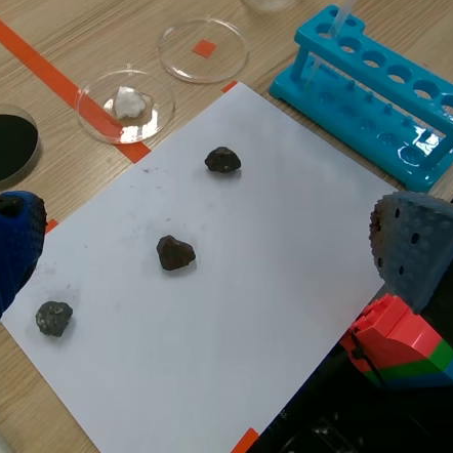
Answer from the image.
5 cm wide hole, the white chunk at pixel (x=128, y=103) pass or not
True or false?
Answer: true
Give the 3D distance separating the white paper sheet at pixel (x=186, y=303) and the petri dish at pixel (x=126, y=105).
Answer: ~18.4 cm
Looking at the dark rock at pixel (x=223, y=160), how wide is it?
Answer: ~2.5 cm
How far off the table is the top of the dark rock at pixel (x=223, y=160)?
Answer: ~2.1 cm
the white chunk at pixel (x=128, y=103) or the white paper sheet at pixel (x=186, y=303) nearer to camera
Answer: the white paper sheet
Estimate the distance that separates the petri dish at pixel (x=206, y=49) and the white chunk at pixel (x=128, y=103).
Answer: ~11.2 cm
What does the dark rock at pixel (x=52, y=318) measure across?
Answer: ~2.3 cm
